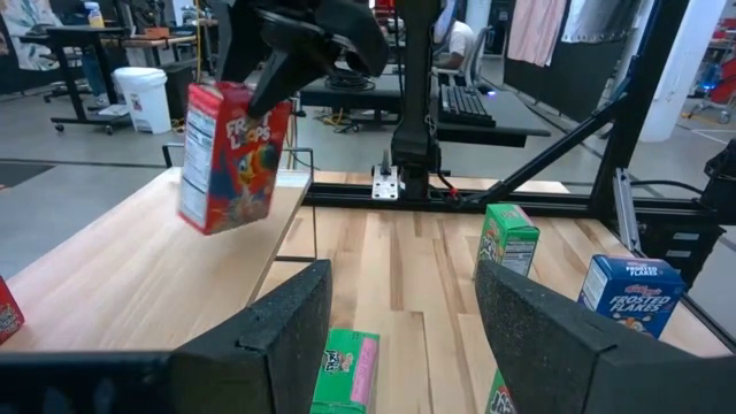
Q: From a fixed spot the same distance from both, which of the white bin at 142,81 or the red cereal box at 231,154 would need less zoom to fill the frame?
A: The white bin.
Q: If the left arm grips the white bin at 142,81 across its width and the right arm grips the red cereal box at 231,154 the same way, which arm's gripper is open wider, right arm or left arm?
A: Left arm.
